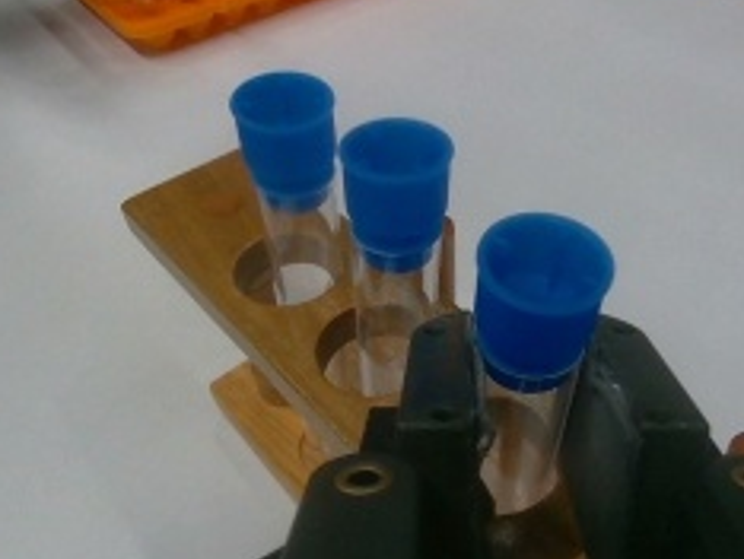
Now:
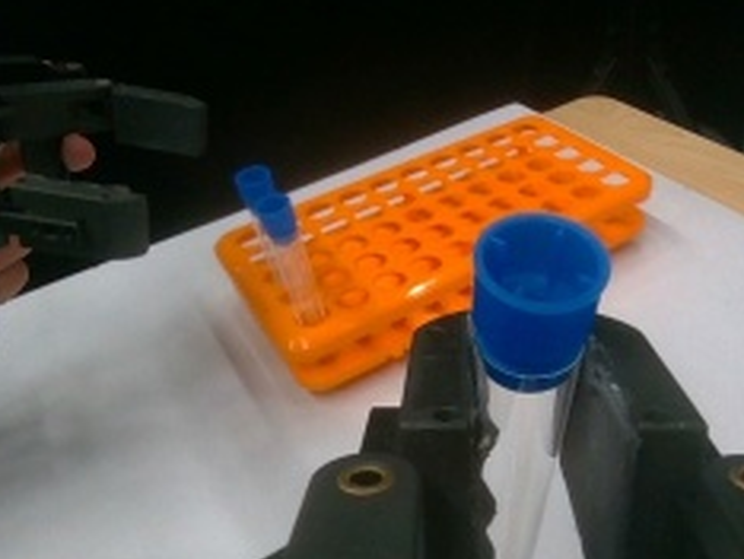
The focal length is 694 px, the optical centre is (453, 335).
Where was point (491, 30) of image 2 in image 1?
out of view
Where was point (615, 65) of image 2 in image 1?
out of view
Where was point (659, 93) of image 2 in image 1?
out of view
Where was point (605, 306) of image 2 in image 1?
out of view
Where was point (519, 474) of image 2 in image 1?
moved
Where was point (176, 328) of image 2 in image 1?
out of view
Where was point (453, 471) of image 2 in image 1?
on the gripper
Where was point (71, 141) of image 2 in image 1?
out of view
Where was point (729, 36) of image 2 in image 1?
out of view
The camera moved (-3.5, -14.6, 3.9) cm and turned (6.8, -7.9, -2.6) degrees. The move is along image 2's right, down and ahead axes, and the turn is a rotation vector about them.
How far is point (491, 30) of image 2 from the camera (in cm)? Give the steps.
Same point in image 1: out of view, so can't triangulate
Estimated depth ≈ 128.8 cm
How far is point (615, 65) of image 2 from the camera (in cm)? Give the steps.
Same point in image 1: out of view, so can't triangulate
Estimated depth ≈ 153.0 cm
